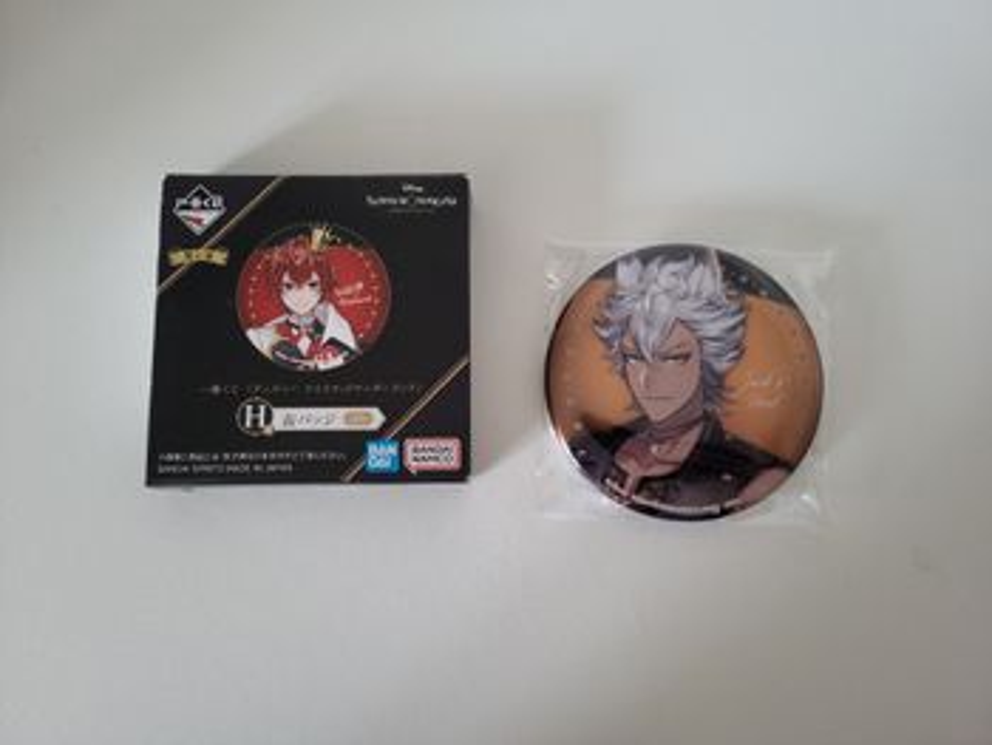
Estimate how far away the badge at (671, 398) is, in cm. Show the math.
Edge pixels: (543, 381), (825, 381)
Real span ~ 7.6 cm
Span in pixels = 825 - 543 = 282 px
Focal length ~ 750 px
Depth = focal length * real span / span in pixels = 750 * 7.6 / 282 = 20.2 cm
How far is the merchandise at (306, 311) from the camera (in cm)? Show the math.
Edge pixels: (153, 329), (469, 329)
Real span ~ 8.6 cm
Span in pixels = 469 - 153 = 316 px
Depth = focal length * real span / span in pixels = 750 * 8.6 / 316 = 20.4 cm
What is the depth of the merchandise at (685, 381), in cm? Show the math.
Edge pixels: (543, 381), (825, 381)
Real span ~ 7.6 cm
Span in pixels = 825 - 543 = 282 px
Depth = focal length * real span / span in pixels = 750 * 7.6 / 282 = 20.2 cm
